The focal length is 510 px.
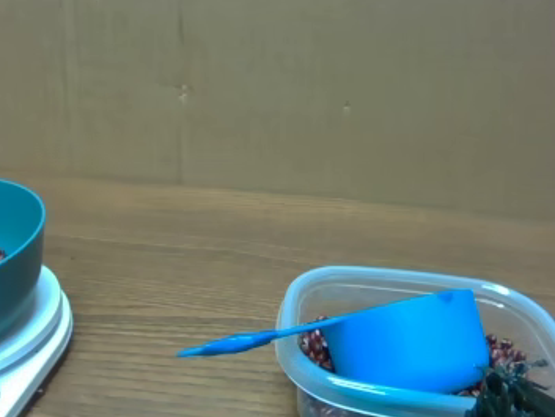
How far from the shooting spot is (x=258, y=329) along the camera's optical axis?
15.56 inches

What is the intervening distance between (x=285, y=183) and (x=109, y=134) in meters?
0.229

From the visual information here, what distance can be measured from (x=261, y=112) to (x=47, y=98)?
0.270 m

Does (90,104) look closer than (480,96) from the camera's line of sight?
No

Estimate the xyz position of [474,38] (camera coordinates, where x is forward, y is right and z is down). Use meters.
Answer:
(0.546, 0.201, -0.175)

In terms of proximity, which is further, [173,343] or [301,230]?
[301,230]

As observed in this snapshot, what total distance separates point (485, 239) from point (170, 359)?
0.363 m

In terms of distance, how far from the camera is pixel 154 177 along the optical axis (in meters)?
0.642

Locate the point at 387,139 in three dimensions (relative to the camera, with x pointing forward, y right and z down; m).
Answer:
(0.595, 0.123, -0.079)

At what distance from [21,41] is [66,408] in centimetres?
46.7

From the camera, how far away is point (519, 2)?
1.737ft

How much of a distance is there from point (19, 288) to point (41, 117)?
39.8 cm

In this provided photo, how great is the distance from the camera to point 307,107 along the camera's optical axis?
590mm

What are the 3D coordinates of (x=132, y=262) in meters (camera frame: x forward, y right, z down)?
(0.470, -0.137, 0.050)

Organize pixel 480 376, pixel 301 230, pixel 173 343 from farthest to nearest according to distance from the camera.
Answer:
pixel 301 230
pixel 173 343
pixel 480 376

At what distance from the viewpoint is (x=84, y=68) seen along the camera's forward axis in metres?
0.596

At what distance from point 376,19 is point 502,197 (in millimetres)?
248

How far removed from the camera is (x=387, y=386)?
254mm

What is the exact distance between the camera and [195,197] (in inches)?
23.99

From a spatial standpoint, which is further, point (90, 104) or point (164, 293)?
point (90, 104)

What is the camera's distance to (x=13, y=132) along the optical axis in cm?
63.8

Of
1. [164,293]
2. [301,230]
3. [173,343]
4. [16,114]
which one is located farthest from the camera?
[16,114]

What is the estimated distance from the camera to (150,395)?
32.4cm
